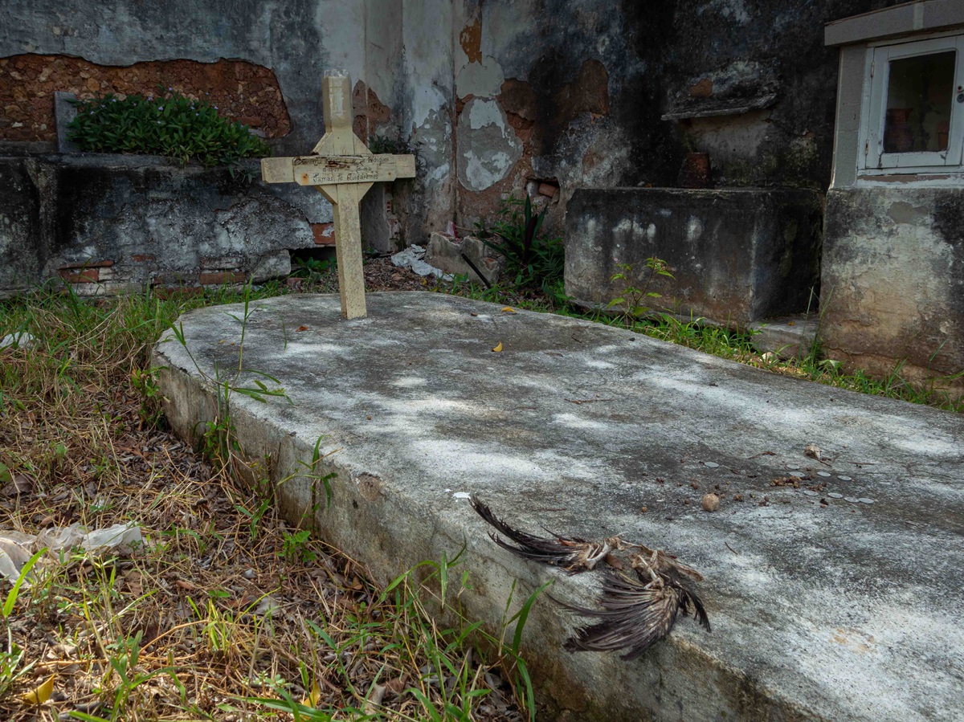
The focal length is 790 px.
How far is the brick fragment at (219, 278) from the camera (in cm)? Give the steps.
Opposite edges: (198, 278), (245, 277)
Real span ≈ 29.4 cm
Apparent span = √((245 − 198)² + (278 − 277)²) = 47 px
Distance from the camera = focal length × real span / apparent span = 790 × 29.4 / 47 = 494.2 cm
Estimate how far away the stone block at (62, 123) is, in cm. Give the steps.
Opposite edges: (64, 91), (68, 153)
Real span ≈ 39.1 cm
Apparent span = √((68 − 64)² + (153 − 91)²) = 62 px
Distance from the camera = focal length × real span / apparent span = 790 × 39.1 / 62 = 498.2 cm
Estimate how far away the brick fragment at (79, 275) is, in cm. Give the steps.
Opposite edges: (59, 275), (98, 274)
Real span ≈ 22.5 cm
Apparent span = √((98 − 59)² + (275 − 274)²) = 39 px
Distance from the camera = focal length × real span / apparent span = 790 × 22.5 / 39 = 455.8 cm
